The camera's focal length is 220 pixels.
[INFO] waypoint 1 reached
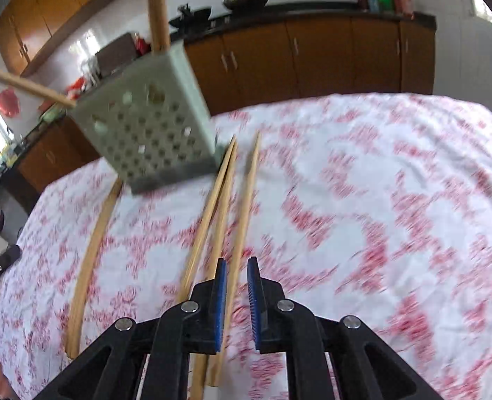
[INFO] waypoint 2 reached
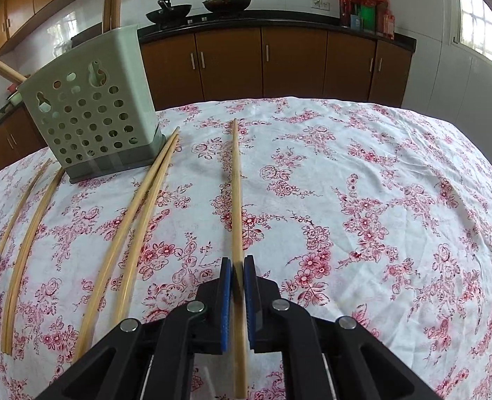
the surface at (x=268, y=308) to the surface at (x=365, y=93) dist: 1624 mm
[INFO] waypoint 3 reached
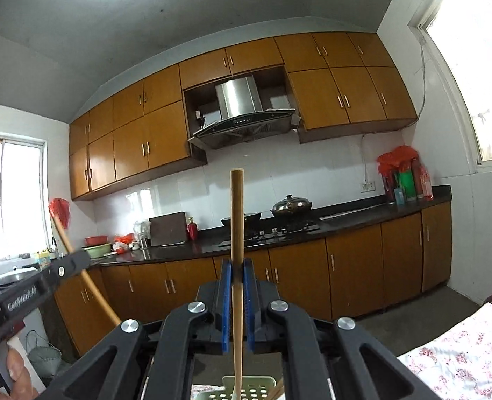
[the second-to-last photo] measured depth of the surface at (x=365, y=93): 1217 mm
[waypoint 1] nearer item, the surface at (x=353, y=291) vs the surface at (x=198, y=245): the surface at (x=353, y=291)
